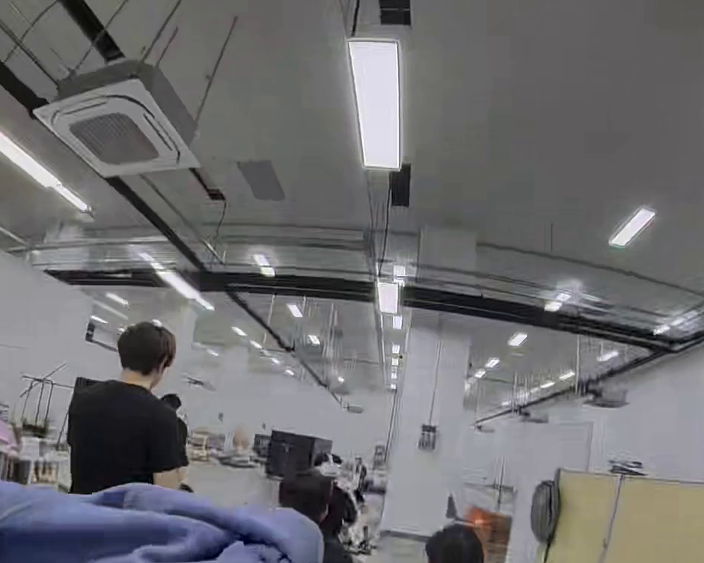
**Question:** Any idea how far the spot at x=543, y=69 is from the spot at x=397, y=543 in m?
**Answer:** Roughly 6.41 m.

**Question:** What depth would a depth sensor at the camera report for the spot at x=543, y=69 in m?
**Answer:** Roughly 4.06 m.

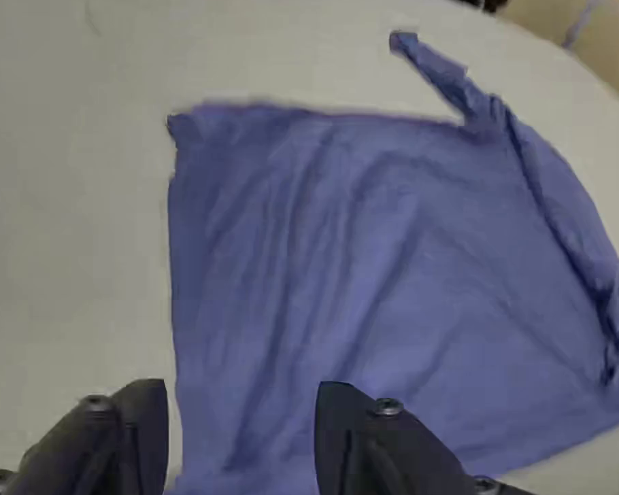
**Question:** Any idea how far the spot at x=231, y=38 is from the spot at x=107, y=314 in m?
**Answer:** Roughly 0.42 m.

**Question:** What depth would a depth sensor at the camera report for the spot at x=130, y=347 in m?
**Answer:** Roughly 0.23 m.

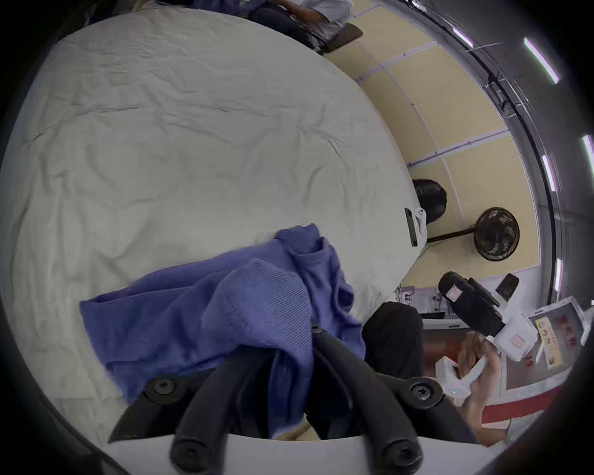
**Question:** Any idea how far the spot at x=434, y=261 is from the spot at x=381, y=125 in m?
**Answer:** Roughly 1.10 m.

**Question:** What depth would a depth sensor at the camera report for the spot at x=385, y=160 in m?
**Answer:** Roughly 0.61 m.

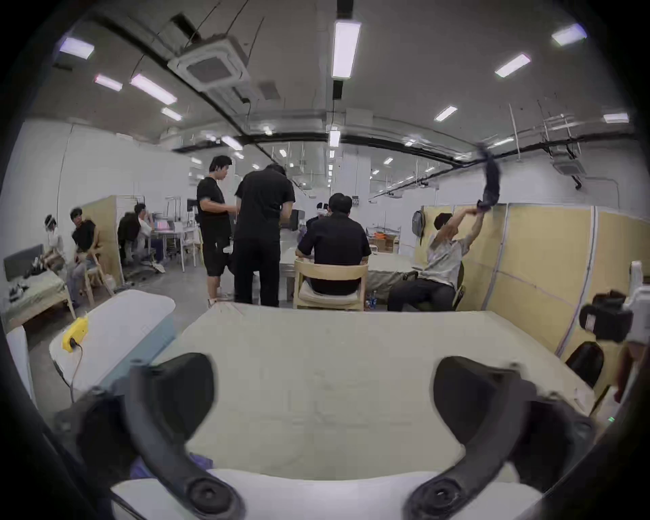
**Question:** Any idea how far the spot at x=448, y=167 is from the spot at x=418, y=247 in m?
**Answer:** Roughly 6.05 m.

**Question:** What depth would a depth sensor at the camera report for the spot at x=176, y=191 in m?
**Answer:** Roughly 4.51 m.

